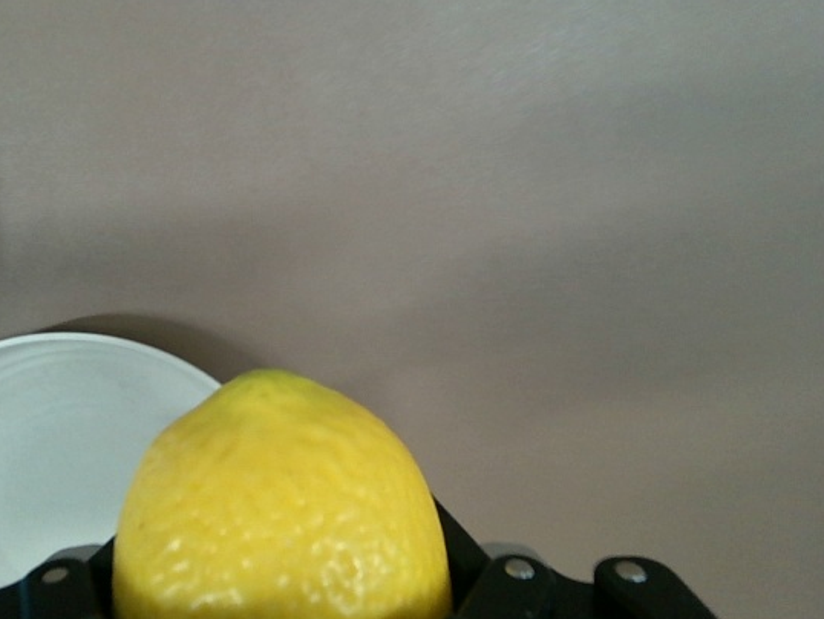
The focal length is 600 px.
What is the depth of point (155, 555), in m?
0.107
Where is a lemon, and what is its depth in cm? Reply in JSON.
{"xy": [279, 524], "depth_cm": 10.9}
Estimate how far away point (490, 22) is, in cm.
24.3
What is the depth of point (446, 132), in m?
0.252
